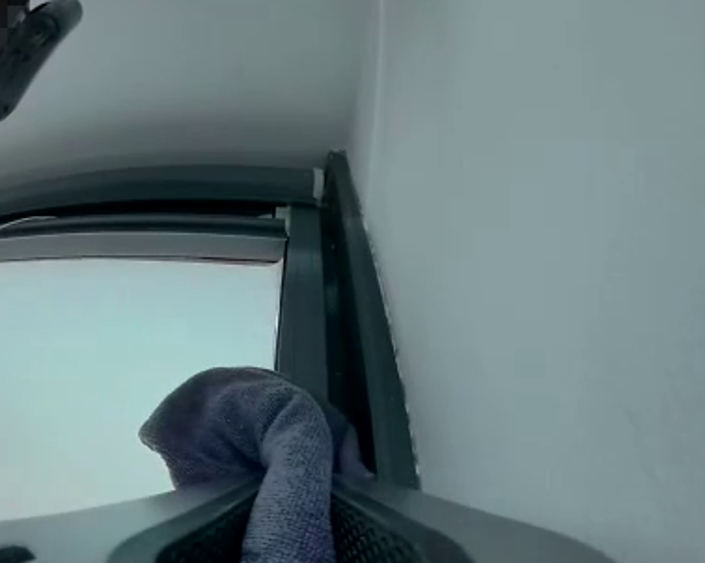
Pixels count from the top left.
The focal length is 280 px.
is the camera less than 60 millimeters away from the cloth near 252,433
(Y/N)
N
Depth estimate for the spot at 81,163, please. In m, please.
Roughly 0.300 meters
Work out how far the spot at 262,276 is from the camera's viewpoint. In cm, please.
Roughly 35.8 centimeters
